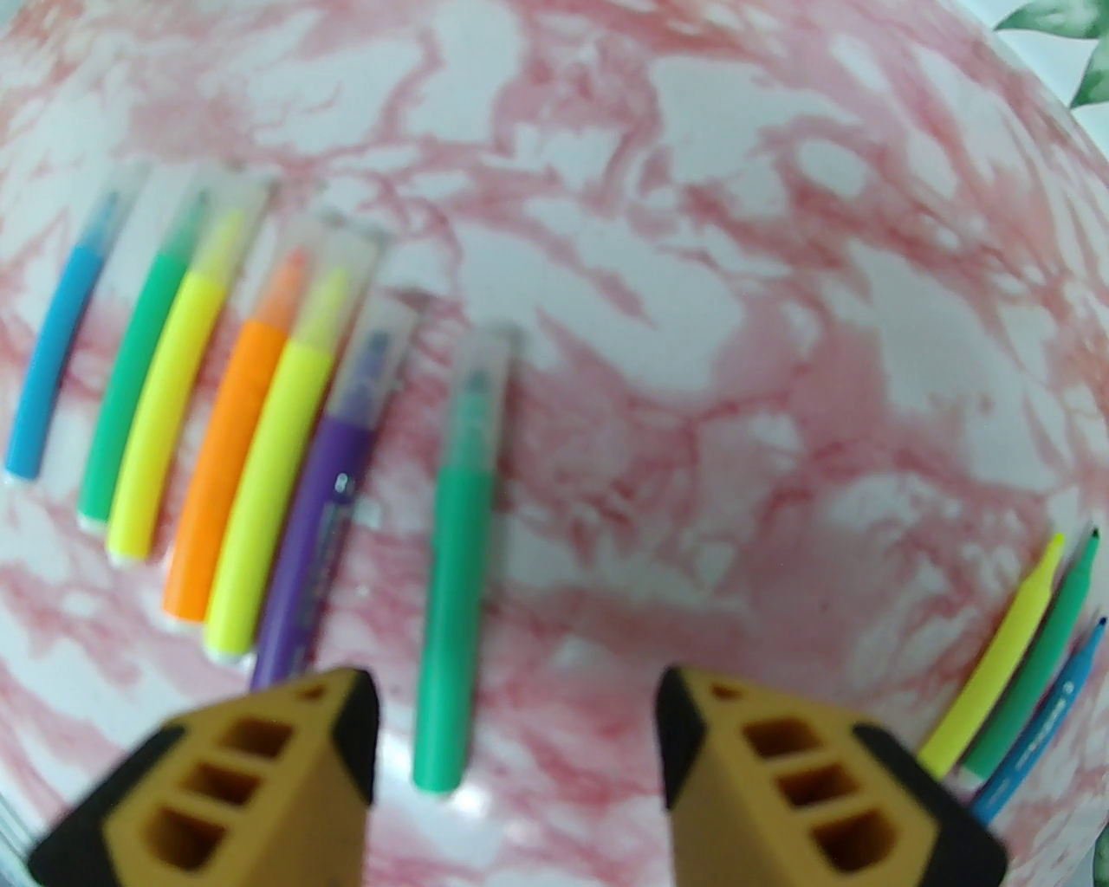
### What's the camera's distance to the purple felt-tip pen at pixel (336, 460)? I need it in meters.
0.147 meters.

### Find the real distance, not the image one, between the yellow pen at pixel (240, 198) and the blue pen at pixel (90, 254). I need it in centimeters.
6.9 centimeters.

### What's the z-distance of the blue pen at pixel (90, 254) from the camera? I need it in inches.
6.5 inches.

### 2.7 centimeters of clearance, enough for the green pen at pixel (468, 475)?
Yes.

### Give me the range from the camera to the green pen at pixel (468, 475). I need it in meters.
0.147 meters.

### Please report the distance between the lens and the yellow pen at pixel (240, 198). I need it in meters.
0.173 meters.

